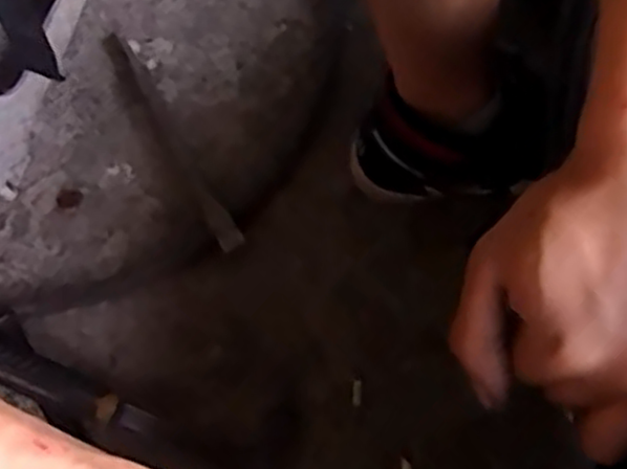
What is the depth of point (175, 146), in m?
0.631
